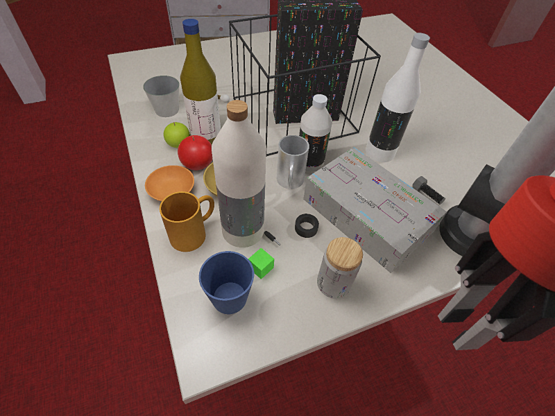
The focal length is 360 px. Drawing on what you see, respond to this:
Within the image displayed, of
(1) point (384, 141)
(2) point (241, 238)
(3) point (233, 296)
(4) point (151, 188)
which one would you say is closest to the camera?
(3) point (233, 296)

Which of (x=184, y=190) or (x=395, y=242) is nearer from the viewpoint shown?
(x=395, y=242)

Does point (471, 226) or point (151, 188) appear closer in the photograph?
point (471, 226)

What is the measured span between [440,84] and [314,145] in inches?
23.54

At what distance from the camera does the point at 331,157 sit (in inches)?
36.16

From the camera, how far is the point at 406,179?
881 mm

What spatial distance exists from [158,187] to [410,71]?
0.59 metres

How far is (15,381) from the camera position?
4.026ft

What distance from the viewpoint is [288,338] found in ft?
2.07

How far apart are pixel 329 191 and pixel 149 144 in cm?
47.8

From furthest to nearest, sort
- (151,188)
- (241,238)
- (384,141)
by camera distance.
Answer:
(384,141) > (151,188) > (241,238)

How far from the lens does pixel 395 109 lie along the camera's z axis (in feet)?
2.61

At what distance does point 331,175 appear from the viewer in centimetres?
77.6

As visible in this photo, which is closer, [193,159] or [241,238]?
[241,238]

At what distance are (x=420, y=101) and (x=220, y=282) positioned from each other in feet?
2.67

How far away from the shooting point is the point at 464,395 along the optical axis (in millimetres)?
1266

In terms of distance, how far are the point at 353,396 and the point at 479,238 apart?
3.747 feet

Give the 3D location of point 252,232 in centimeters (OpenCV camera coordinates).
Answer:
(-4.9, 4.8, 70.7)

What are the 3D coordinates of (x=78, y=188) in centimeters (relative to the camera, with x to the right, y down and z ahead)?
(-96.5, -9.6, 176.4)

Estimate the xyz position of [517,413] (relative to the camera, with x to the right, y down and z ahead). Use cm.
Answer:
(81.9, 70.1, 123.8)

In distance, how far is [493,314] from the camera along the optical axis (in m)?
0.28

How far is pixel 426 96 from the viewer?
43.44 inches

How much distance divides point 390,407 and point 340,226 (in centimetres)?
82.7
